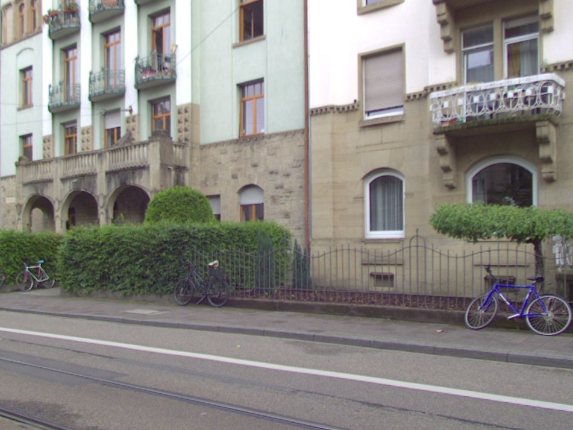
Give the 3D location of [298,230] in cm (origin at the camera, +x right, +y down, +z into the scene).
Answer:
(37, 50, 2023)

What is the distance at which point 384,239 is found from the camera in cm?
1884

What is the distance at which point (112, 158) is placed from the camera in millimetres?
22946

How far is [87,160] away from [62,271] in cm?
477

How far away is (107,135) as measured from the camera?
2646cm

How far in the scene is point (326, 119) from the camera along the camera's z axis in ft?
64.2

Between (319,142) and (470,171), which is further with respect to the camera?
(319,142)

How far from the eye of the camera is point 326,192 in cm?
1950

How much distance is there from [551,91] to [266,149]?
30.7 ft

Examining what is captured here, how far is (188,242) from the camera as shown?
49.0 ft

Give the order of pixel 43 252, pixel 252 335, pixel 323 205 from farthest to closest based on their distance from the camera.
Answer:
pixel 43 252
pixel 323 205
pixel 252 335

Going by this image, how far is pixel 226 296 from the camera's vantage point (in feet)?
52.8

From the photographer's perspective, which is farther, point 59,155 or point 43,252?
point 59,155

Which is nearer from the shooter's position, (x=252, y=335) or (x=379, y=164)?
(x=252, y=335)

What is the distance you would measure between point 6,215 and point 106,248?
16831 mm

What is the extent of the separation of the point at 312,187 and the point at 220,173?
4188 mm

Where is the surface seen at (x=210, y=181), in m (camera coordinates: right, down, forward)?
(-2.89, -1.22, 22.61)

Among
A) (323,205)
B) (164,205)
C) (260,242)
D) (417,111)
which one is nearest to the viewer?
(260,242)

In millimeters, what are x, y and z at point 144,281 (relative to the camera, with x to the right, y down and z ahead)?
(-3856, 1757, 15915)

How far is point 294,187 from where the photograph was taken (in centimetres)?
2040

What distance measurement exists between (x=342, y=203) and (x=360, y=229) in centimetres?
102

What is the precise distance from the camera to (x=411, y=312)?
11510 millimetres

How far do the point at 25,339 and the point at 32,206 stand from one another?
18876mm
